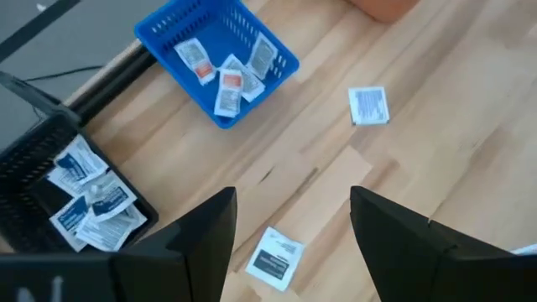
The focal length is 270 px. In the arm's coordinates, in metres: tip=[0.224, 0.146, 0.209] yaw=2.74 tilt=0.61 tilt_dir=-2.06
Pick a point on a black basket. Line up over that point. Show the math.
Black basket: at (50, 193)
Going straight down, the gripper lands at: (269, 216)
Offset right in the image: about -0.248 m
Offset up in the image: about 0.025 m
Image right, in the arm's axes = (cos(yaw), sin(yaw)) = (cos(2.74), sin(2.74)) = (-0.920, 0.391)
Image up, in the arm's axes = (-sin(yaw), cos(yaw)) = (-0.391, -0.920)
Move = offset right * image right + offset up * image up = -0.248 * (-0.920, 0.391) + 0.025 * (-0.391, -0.920) = (0.218, -0.120) m
New position = tip + move = (0.224, 0.146) + (0.218, -0.120) = (0.442, 0.026) m
Length of the move = sqrt(0.218^2 + (-0.120)^2) = 0.249 m
Lined up before the move (within 0.02 m)? 0.249 >= 0.02, so no
